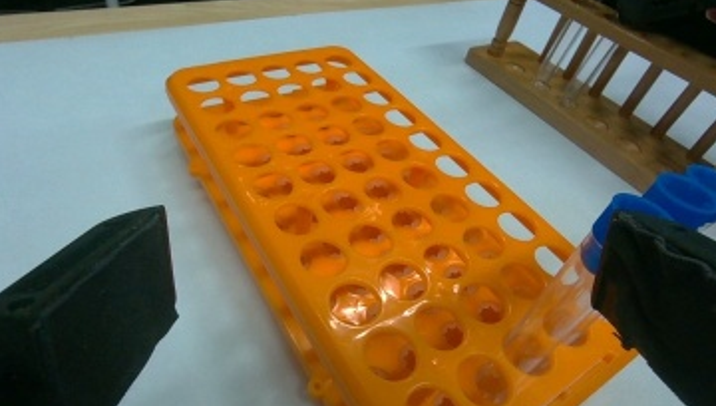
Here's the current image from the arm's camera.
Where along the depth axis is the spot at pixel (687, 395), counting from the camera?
0.069 m

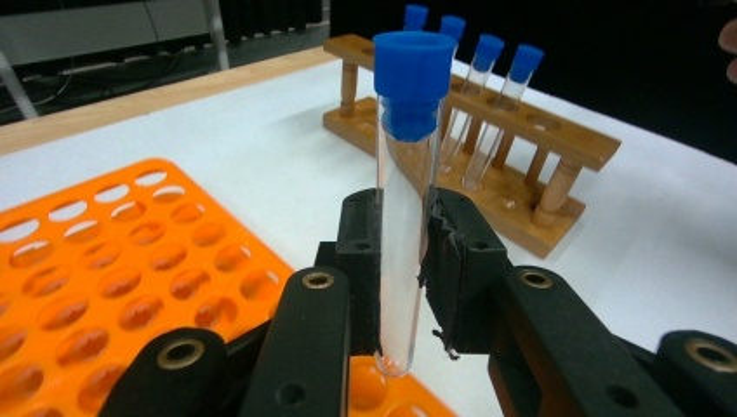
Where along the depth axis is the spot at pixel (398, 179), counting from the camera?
0.074 m

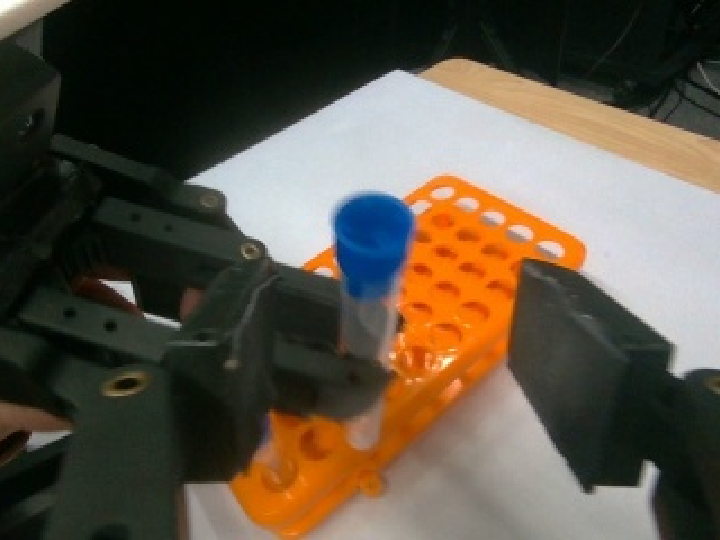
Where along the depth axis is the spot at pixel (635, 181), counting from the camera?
0.401 m

